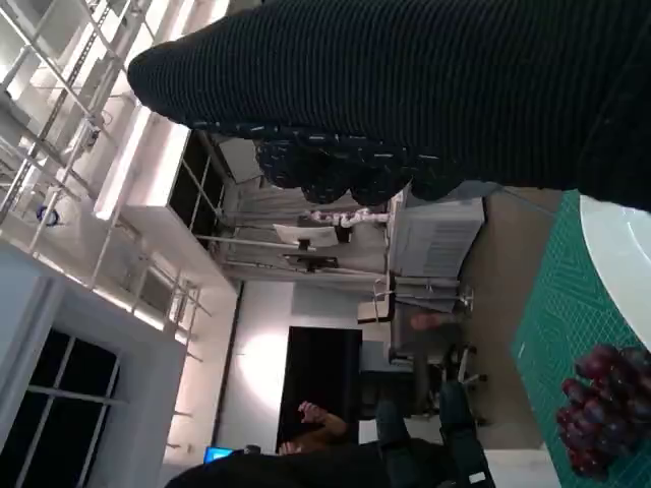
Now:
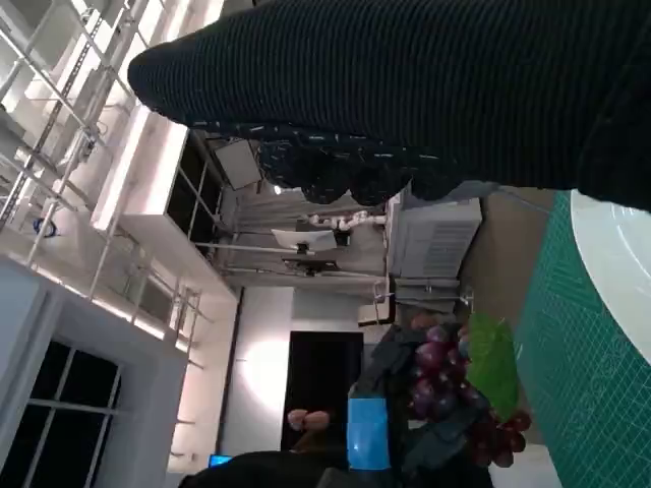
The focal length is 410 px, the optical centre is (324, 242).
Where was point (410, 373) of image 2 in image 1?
moved
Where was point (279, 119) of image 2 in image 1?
on the gripper
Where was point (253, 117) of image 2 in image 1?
on the gripper
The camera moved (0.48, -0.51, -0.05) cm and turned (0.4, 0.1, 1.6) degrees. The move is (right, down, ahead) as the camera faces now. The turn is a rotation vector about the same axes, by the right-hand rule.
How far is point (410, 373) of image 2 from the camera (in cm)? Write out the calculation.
In image 1: it moved, so can't triangulate
Depth ~ 31.9 cm
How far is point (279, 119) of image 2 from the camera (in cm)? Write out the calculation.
In image 1: it moves with the camera, so can't triangulate
Depth ~ 7.3 cm
